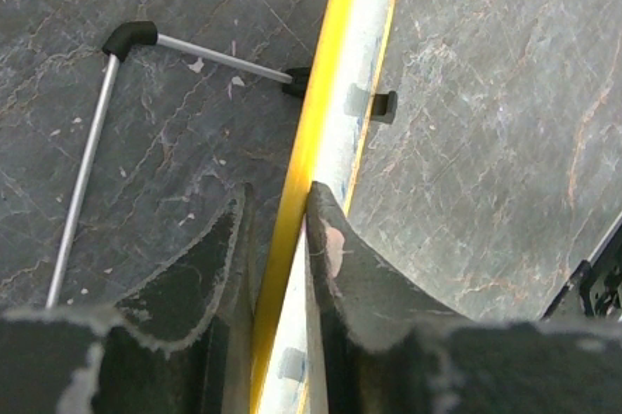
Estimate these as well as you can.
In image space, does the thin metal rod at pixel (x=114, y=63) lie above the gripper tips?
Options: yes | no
yes

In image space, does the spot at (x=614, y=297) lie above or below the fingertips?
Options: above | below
below

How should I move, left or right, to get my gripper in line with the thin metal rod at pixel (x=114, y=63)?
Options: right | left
left

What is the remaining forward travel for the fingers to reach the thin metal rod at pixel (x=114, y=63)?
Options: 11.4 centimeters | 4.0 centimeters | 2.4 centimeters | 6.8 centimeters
11.4 centimeters

